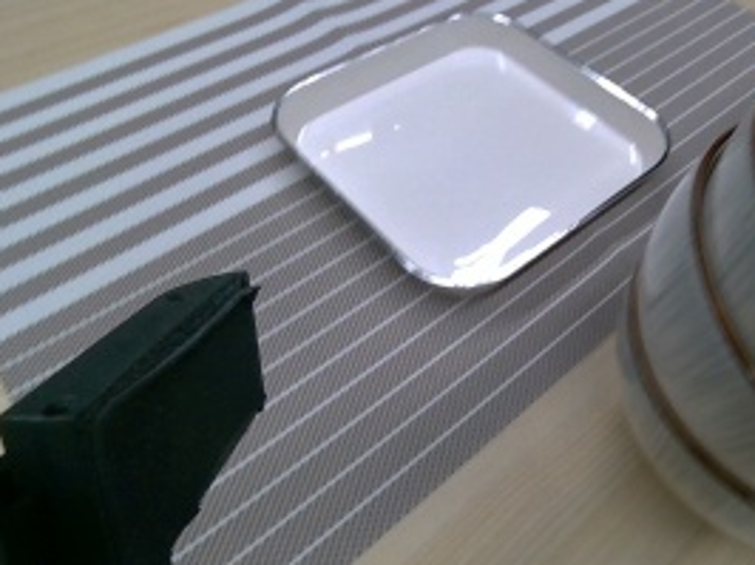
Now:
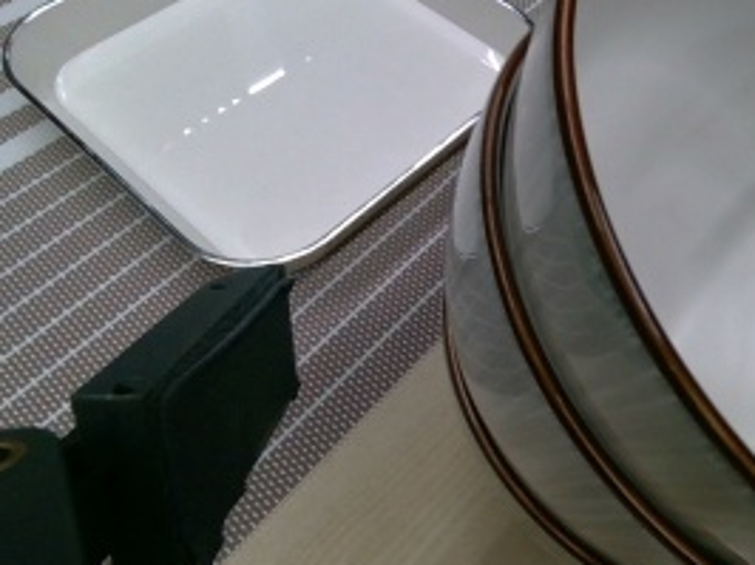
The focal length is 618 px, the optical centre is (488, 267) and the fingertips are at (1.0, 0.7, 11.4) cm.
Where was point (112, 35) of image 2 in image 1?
[341, 105]
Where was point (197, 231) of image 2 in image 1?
[407, 256]
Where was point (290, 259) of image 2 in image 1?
[481, 283]
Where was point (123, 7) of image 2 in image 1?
[350, 86]
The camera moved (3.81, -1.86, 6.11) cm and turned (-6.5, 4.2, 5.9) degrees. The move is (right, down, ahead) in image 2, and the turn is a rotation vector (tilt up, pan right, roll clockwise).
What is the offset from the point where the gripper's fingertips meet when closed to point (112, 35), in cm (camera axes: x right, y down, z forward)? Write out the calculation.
Match in image 1: (341, 105)
Lens distortion: small
Without the rotation = (341, 105) rotated by (6.5, -4.2, -5.9) degrees = (265, 43)
Parallax in x = 265 - 112 = 153 px
Pixels from centre = 265 - 488 = -223 px
Depth = (focal length · move right - pixels from centre · move ahead) / parallax = (618 · 3.81 - (-223) · 6.11) / 153 = (2354.58 - (-1362.53)) / 153 = 3717.11 / 153 = 24.3 cm
Right of the camera ≈ -15.0 cm
Down from the camera ≈ -9.2 cm
From the fingertips = (right, down, depth) - fingertips = (-15.0, -9.2, 24.3) - (1.0, 0.7, 11.4) = (-16.0, -9.9, 12.9) cm
Would the fingertips close on that exact spot? no
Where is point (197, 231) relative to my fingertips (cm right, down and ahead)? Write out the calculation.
Match in image 1: (407, 256)
Lens distortion: small
Without the rotation = (407, 256) rotated by (6.5, -4.2, -5.9) degrees = (355, 196)
Parallax in x = 355 - 197 = 158 px
Pixels from centre = 355 - 488 = -133 px
Depth = (focal length · move right - pixels from centre · move ahead) / parallax = (618 · 3.81 - (-133) · 6.11) / 158 = (2354.58 - (-812.63)) / 158 = 3167.21 / 158 = 20.0 cm
Right of the camera = (x - centre x) · depth / focal length = (197 - 488) · 20.0 / 618 = -9.4 cm
Down from the camera = (y - centre y) · depth / focal length = (231 - 267) · 20.0 / 618 = -1.2 cm
From the fingertips = (right, down, depth) - fingertips = (-9.4, -1.2, 20.0) - (1.0, 0.7, 11.4) = (-10.4, -1.9, 8.6) cm
Would the fingertips close on that exact spot? no
